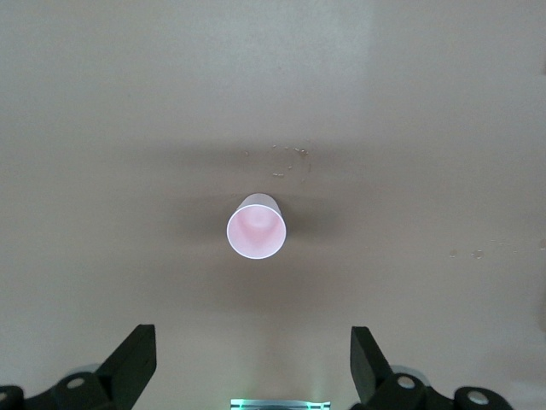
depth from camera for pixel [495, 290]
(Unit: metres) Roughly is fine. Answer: 0.56 metres
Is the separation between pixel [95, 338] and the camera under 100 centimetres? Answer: yes
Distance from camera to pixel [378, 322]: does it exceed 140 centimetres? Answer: no
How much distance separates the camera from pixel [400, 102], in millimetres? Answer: 453 millimetres
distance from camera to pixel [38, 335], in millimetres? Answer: 590 millimetres
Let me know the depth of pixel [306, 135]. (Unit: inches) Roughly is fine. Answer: 18 inches
